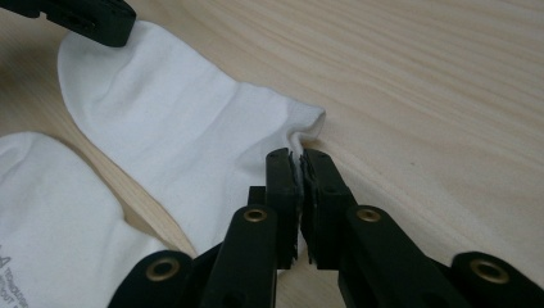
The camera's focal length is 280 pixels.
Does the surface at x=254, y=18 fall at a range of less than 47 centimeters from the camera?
Yes.

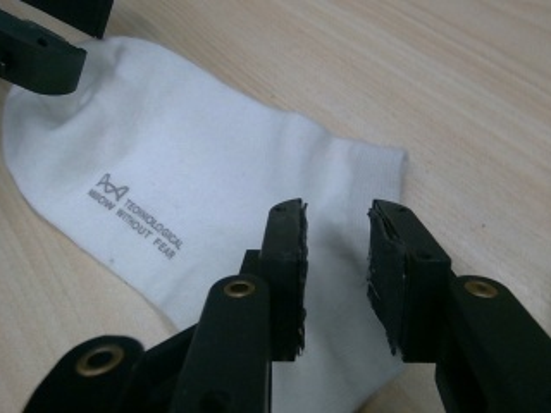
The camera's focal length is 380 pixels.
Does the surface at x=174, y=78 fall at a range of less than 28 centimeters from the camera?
Yes.

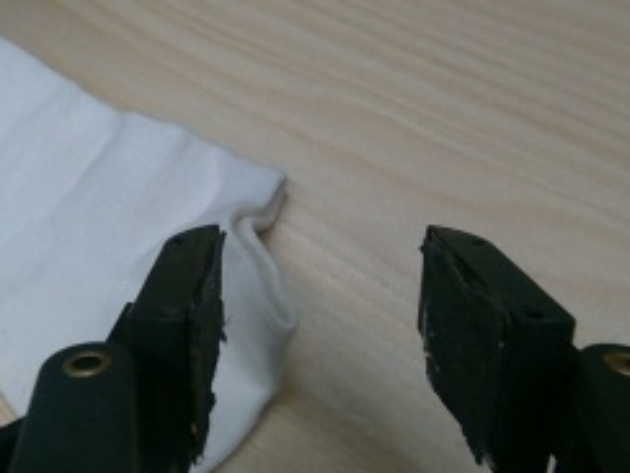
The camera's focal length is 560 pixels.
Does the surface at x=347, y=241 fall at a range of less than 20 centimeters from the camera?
Yes.

